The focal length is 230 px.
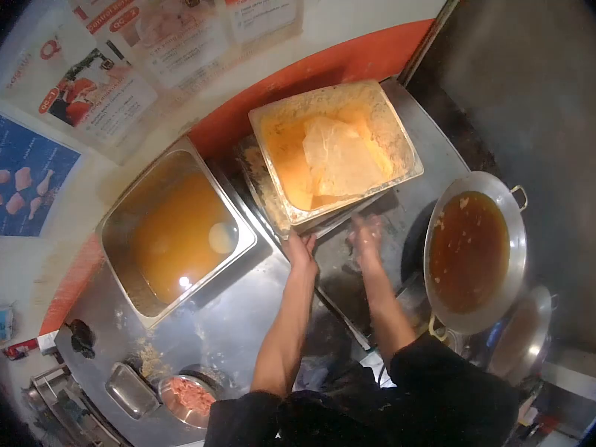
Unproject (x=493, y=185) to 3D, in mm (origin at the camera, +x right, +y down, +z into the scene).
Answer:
(618, -118, 525)

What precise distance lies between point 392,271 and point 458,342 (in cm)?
47.3

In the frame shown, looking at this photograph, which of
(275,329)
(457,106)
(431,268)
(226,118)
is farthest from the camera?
(457,106)

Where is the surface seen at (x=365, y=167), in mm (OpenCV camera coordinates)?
(147, -121, 476)

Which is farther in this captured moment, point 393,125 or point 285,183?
point 285,183

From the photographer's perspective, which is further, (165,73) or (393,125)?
(393,125)

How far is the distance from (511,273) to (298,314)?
0.765m

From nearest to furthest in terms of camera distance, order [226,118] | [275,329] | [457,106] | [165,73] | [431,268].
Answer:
[165,73]
[275,329]
[226,118]
[431,268]
[457,106]

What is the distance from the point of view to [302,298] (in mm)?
420

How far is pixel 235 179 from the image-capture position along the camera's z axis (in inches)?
21.51

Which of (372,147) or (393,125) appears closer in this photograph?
(393,125)

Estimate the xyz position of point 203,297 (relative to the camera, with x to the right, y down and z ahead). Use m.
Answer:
(-0.236, 0.185, 0.515)

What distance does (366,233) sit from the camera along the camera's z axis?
506 mm

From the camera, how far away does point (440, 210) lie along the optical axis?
1.756 feet

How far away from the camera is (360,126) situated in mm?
602

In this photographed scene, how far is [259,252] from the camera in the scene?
522 mm

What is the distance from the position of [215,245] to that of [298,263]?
0.185 meters

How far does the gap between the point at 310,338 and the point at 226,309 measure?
221 millimetres

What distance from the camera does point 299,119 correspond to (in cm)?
53.1

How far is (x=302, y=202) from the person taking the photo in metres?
0.555

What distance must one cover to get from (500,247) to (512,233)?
0.246ft

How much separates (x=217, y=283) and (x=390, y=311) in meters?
0.392

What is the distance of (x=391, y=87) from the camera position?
809 mm
